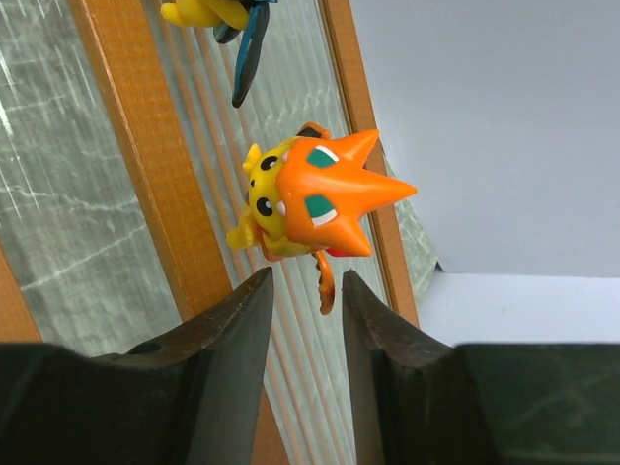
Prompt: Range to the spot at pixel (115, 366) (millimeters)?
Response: 43 mm

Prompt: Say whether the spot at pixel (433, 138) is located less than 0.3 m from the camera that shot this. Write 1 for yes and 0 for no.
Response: 0

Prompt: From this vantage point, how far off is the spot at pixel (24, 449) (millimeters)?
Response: 34 mm

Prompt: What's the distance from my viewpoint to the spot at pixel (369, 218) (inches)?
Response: 8.9 in

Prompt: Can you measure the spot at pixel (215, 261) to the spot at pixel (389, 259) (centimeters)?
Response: 12.2 cm

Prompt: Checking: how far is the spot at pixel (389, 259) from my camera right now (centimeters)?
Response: 23.4 cm

